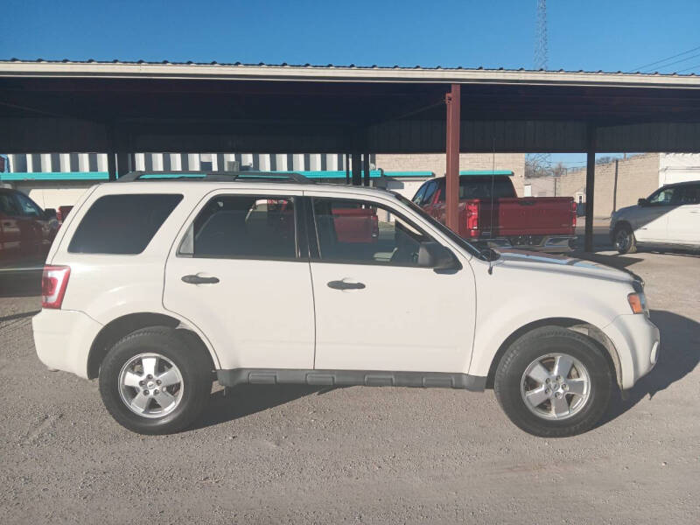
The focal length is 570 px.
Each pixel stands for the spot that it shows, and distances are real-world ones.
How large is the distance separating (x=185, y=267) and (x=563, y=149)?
16.2m

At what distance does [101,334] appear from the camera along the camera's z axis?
4215mm

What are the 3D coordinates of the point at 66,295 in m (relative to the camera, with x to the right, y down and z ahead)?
(-2.07, 0.24, 4.16)

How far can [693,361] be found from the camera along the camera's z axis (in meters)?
6.00

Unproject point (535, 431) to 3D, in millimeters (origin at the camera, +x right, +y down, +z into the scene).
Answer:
(1359, 1237, 4168)

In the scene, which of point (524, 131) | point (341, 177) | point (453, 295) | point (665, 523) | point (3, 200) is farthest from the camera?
point (341, 177)

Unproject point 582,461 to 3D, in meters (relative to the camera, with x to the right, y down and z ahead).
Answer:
(1.58, 1.35, 3.87)

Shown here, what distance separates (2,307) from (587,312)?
863 cm

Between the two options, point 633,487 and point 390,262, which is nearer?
point 633,487

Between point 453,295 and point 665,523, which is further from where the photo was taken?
point 453,295

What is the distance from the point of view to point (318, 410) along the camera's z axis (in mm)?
4773

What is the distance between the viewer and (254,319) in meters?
4.15

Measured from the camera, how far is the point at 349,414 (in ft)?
15.5

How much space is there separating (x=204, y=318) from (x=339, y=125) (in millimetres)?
13755

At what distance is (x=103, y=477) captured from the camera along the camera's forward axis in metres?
3.66

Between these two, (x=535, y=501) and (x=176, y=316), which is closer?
(x=535, y=501)

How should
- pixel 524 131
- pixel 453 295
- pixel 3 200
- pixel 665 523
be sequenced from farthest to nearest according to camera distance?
pixel 524 131 → pixel 3 200 → pixel 453 295 → pixel 665 523

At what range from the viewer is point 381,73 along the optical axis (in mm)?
9203

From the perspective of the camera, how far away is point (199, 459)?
3.90 metres

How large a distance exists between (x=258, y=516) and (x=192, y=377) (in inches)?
49.4

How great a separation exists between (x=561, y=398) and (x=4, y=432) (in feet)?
13.7

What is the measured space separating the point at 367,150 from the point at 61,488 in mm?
14879

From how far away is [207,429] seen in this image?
14.4 ft
